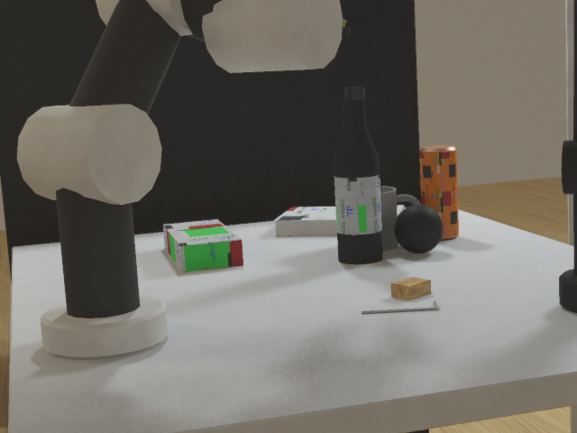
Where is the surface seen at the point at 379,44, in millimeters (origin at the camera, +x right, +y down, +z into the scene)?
(166, -315, 1814)

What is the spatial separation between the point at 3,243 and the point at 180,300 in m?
4.211

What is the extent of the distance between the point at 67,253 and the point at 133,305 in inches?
3.28

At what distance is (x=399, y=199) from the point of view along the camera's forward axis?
4.603ft

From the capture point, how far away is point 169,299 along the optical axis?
117.5 centimetres

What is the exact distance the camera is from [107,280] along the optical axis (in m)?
0.963

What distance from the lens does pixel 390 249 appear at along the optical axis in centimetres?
138.7

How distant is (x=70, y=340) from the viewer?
37.29 inches

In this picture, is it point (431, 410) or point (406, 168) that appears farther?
point (406, 168)

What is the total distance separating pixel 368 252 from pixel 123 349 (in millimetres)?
447

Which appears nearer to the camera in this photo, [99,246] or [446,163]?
[99,246]

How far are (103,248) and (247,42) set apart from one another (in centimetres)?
24.3

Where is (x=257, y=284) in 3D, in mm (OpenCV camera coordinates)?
(-38, 84, 1223)

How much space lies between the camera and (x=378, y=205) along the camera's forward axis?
130.5cm

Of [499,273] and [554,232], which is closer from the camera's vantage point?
[499,273]

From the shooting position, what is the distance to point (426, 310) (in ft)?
3.469

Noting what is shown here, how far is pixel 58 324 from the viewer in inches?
37.61
